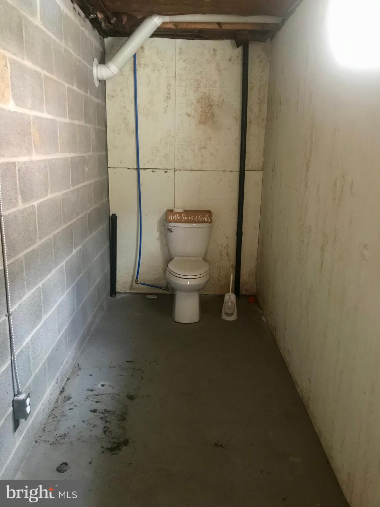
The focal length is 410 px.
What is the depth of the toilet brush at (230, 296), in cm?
351.2
